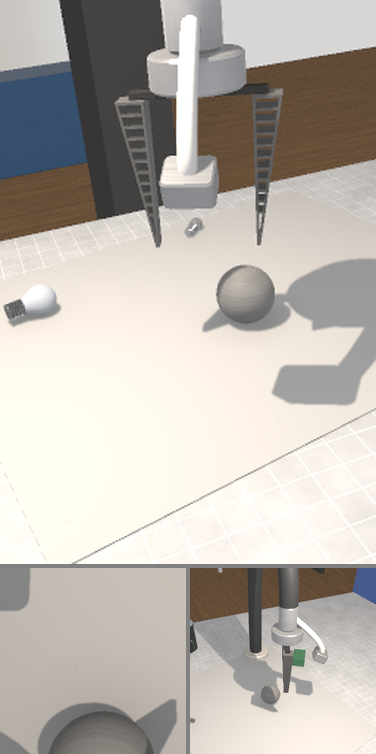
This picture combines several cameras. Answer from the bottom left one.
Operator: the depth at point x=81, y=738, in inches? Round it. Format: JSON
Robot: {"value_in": 6}
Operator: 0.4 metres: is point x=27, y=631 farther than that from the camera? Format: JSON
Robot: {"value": false}
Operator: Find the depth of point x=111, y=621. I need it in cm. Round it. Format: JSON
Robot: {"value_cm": 18}
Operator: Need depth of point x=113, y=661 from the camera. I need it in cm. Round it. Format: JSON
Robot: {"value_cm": 18}
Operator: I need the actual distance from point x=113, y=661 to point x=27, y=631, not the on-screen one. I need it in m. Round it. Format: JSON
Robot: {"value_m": 0.05}
